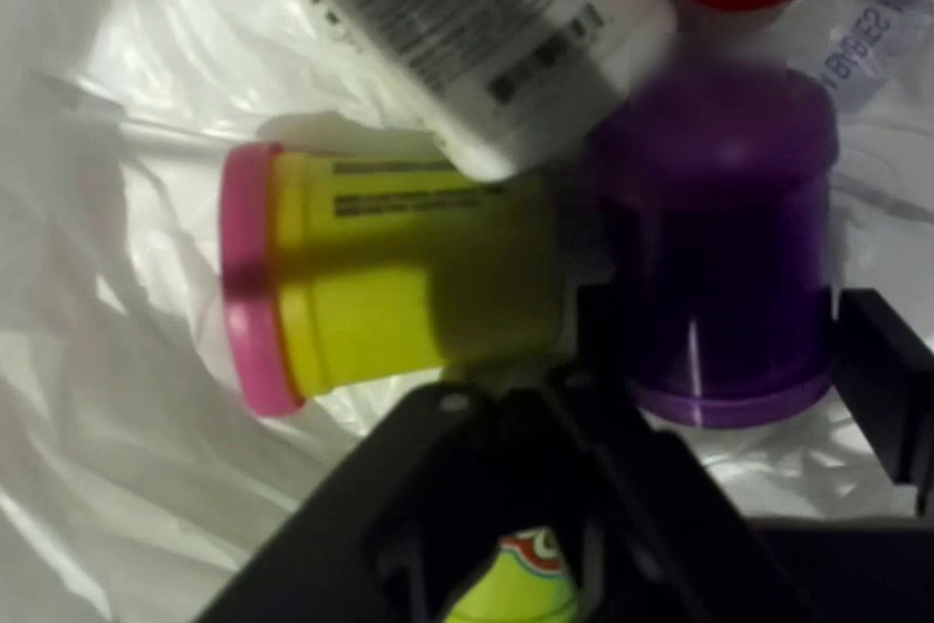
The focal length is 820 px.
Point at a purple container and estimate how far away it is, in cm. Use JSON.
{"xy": [714, 152], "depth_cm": 13.2}
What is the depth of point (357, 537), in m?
0.091
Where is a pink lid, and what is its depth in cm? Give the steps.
Location: (248, 291)
Opposite edges: (246, 145), (267, 417)
Span in pixels = √((267 − 246)² + (417 − 145)²) = 273 px
Actual span ≈ 4.6 cm
Distance = focal length × actual span / span in pixels = 820 × 4.6 / 273 = 13.8 cm
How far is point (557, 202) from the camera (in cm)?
15.4
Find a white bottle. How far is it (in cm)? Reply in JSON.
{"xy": [560, 12], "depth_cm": 11.1}
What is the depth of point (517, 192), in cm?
14.7
